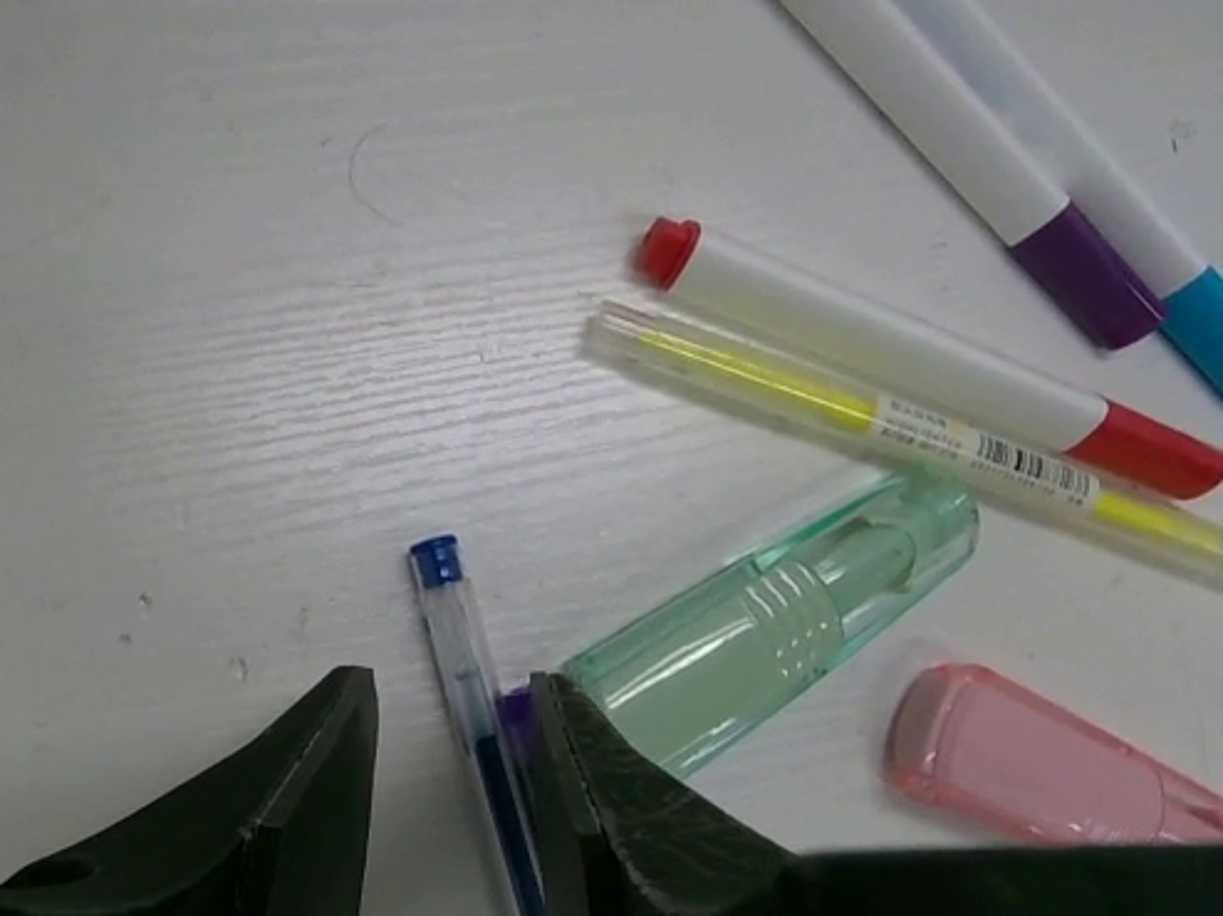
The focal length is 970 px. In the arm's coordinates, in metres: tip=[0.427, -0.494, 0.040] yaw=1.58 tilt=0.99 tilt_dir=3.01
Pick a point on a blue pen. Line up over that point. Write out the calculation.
Blue pen: pixel (461, 654)
Going straight down, the gripper lands at: (433, 686)
Offset right in the picture ≈ 0.005 m
Offset up in the picture ≈ 0.005 m
Picture right, in the arm's axes = (cos(yaw), sin(yaw)) = (cos(1.58), sin(1.58)) = (-0.009, 1.000)
Picture up, in the arm's axes = (-sin(yaw), cos(yaw)) = (-1.000, -0.009)
Move = offset right * picture right + offset up * picture up = 0.005 * (-0.009, 1.000) + 0.005 * (-1.000, -0.009) = (-0.005, 0.005) m
Target = tip + move = (0.427, -0.494) + (-0.005, 0.005) = (0.422, -0.489) m
Distance to move = sqrt((-0.005)^2 + 0.005^2) = 0.007 m
Lined up to begin with (within 0.02 m)? 0.007 < 0.02, so yes
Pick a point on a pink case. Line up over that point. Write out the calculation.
Pink case: pixel (984, 748)
Going straight down, the gripper lands at: (433, 686)
Offset right in the picture ≈ 0.098 m
Offset up in the picture ≈ -0.013 m
Picture right, in the arm's axes = (cos(yaw), sin(yaw)) = (cos(1.58), sin(1.58)) = (-0.009, 1.000)
Picture up, in the arm's axes = (-sin(yaw), cos(yaw)) = (-1.000, -0.009)
Move = offset right * picture right + offset up * picture up = 0.098 * (-0.009, 1.000) + (-0.013) * (-1.000, -0.009) = (0.012, 0.098) m
Target = tip + move = (0.427, -0.494) + (0.012, 0.098) = (0.439, -0.396) m
Distance to move = sqrt(0.012^2 + 0.098^2) = 0.099 m
Lined up to begin with (within 0.02 m)? 0.099 >= 0.02, so no
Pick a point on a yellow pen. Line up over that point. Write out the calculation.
Yellow pen: pixel (786, 384)
Going straight down, the gripper lands at: (433, 686)
Offset right in the picture ≈ 0.063 m
Offset up in the picture ≈ 0.053 m
Picture right, in the arm's axes = (cos(yaw), sin(yaw)) = (cos(1.58), sin(1.58)) = (-0.009, 1.000)
Picture up, in the arm's axes = (-sin(yaw), cos(yaw)) = (-1.000, -0.009)
Move = offset right * picture right + offset up * picture up = 0.063 * (-0.009, 1.000) + 0.053 * (-1.000, -0.009) = (-0.054, 0.063) m
Target = tip + move = (0.427, -0.494) + (-0.054, 0.063) = (0.373, -0.431) m
Distance to move = sqrt((-0.054)^2 + 0.063^2) = 0.083 m
Lined up to begin with (within 0.02 m)? 0.083 >= 0.02, so no
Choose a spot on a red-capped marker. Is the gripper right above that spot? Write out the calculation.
Red-capped marker: pixel (704, 271)
Going straight down, the gripper lands at: (433, 686)
Offset right in the picture ≈ 0.048 m
Offset up in the picture ≈ 0.073 m
Picture right, in the arm's axes = (cos(yaw), sin(yaw)) = (cos(1.58), sin(1.58)) = (-0.009, 1.000)
Picture up, in the arm's axes = (-sin(yaw), cos(yaw)) = (-1.000, -0.009)
Move = offset right * picture right + offset up * picture up = 0.048 * (-0.009, 1.000) + 0.073 * (-1.000, -0.009) = (-0.073, 0.047) m
Target = tip + move = (0.427, -0.494) + (-0.073, 0.047) = (0.354, -0.447) m
Distance to move = sqrt((-0.073)^2 + 0.047^2) = 0.087 m
Lined up (within 0.02 m)? 0.087 >= 0.02, so no
